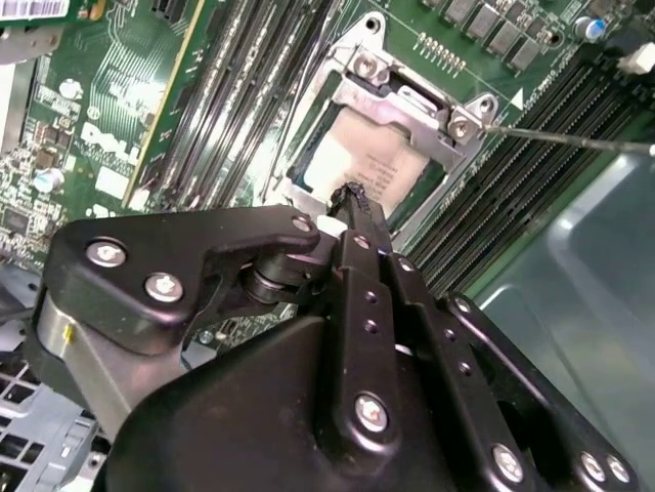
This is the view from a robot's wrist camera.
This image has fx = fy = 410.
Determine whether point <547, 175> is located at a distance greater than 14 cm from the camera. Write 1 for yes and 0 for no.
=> 1
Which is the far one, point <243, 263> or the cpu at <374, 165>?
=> cpu at <374, 165>
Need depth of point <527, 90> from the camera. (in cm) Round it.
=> 16
